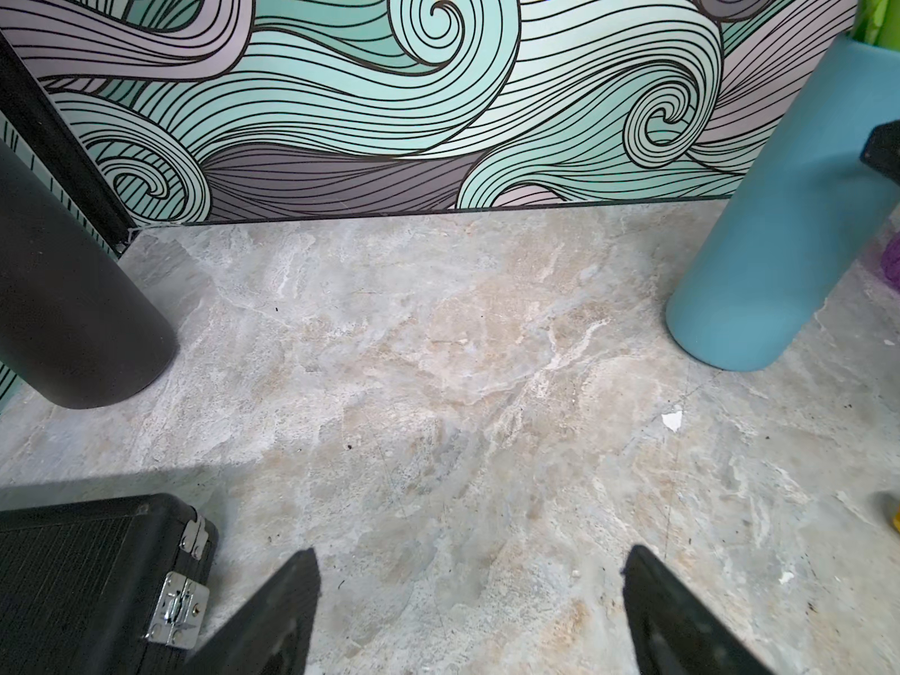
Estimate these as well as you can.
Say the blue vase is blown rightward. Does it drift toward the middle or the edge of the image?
the edge
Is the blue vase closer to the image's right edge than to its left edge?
yes
